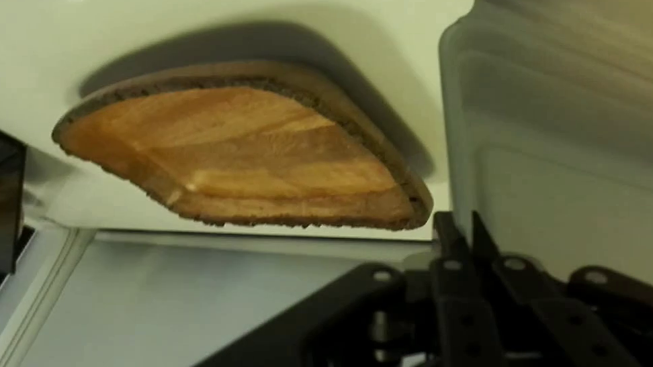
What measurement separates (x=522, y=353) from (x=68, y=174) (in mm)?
1031

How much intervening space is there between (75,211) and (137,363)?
43.4 cm

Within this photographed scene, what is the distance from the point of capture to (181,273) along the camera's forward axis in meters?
1.17

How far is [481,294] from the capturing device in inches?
4.29

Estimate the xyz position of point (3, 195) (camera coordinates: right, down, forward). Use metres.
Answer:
(-0.678, 0.026, 1.098)

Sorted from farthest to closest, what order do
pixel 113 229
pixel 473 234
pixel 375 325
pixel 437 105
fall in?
pixel 113 229 > pixel 437 105 > pixel 473 234 > pixel 375 325

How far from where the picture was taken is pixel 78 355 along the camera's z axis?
126.3 centimetres

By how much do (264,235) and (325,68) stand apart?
0.66 meters

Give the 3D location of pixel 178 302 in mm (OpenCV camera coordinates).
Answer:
(-325, 264, 1115)

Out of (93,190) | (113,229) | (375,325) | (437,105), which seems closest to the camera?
(375,325)

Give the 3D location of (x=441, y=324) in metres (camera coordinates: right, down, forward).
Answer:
(0.022, 0.027, 0.093)

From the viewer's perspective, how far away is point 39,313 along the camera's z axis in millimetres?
1484

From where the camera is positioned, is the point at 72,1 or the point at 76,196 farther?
the point at 76,196

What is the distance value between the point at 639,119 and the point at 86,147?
59.7cm

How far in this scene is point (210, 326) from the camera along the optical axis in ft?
3.30

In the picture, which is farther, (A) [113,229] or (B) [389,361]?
(A) [113,229]

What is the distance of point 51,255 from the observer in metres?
1.55

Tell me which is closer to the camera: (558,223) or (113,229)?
(558,223)

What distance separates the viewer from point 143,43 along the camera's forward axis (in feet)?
1.52

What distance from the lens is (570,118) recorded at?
19.2 centimetres

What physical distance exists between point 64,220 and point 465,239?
1.53 meters

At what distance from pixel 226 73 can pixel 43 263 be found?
145.7 cm

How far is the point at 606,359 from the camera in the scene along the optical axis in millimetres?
82
